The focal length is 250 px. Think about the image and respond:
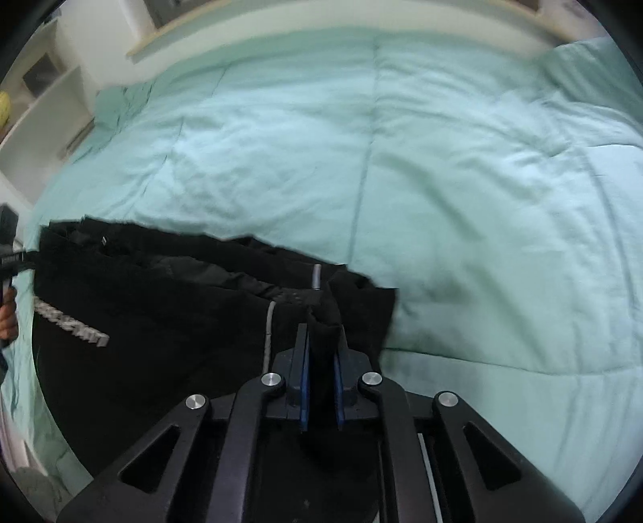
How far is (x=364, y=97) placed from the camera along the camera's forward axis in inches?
13.91

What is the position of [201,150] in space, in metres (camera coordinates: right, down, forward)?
(-0.200, -0.203, 0.352)

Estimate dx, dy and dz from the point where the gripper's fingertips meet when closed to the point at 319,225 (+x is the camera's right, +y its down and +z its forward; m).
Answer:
(-0.001, -0.084, 0.129)

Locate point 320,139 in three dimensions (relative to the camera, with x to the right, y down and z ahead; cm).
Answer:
(0.1, -18.5, 31.9)

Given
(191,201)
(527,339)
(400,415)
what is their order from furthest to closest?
(191,201) → (527,339) → (400,415)

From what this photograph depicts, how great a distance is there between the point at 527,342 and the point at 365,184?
25.4 cm

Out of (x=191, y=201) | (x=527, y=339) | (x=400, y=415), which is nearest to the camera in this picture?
(x=400, y=415)

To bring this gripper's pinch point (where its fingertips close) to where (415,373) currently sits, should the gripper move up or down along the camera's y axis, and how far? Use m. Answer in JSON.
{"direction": "down", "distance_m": 0.051}

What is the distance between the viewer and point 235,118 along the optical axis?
0.37 m

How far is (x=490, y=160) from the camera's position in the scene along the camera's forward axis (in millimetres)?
265

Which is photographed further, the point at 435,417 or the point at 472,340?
the point at 472,340

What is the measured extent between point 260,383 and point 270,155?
1.045 feet

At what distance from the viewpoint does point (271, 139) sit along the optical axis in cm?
33.1

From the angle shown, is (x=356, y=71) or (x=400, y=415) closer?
(x=400, y=415)

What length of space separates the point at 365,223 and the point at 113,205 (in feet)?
1.56

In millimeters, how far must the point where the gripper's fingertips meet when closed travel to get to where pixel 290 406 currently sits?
59

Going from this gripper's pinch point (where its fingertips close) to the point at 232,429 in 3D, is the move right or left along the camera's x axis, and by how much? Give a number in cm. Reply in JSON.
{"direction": "left", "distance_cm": 2.5}

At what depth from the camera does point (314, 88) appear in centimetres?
37.4

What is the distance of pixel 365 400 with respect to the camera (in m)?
0.07

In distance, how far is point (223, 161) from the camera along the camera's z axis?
12.87 inches

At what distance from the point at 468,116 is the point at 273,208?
1.191 feet

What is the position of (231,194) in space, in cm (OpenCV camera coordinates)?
(-11.2, -9.7, 29.5)

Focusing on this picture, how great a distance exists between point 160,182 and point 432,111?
47.6 cm

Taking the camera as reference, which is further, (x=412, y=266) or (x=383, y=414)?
(x=412, y=266)

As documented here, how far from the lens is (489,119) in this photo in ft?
0.98

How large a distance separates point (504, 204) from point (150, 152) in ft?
2.09

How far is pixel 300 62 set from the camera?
1.405 ft
